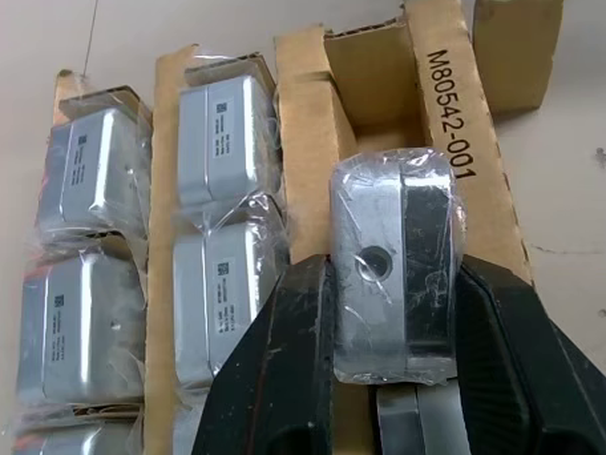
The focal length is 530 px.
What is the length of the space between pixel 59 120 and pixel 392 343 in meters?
0.136

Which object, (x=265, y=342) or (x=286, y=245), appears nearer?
(x=265, y=342)

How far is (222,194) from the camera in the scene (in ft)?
0.464

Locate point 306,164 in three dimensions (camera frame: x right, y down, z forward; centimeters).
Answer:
(0.1, -1.8, 15.0)

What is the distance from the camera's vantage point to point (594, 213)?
0.156 meters

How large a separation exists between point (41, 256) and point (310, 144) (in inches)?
3.26

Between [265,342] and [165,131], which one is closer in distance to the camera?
[265,342]

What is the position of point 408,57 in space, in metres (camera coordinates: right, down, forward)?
(0.032, -0.051, 0.158)

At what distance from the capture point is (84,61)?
0.800 feet

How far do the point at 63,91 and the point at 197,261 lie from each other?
0.088 meters

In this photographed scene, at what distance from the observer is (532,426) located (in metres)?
0.059

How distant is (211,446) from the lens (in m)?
0.061

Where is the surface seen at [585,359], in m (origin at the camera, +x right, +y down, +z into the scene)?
(0.037, 0.017, 0.066)

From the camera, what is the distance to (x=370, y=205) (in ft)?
0.311

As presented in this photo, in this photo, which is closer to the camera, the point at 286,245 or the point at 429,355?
the point at 429,355

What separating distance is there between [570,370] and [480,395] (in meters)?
0.015

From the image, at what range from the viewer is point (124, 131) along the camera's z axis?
0.553 feet

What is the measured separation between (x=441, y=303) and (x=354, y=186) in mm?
26

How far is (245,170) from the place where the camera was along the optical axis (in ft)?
0.465

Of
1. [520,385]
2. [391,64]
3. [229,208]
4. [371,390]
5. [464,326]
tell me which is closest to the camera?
[520,385]

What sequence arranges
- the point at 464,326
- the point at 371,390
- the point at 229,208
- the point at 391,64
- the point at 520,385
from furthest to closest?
the point at 391,64 > the point at 229,208 > the point at 371,390 > the point at 464,326 > the point at 520,385

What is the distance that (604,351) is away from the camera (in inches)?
5.59

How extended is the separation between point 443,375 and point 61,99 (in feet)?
0.488
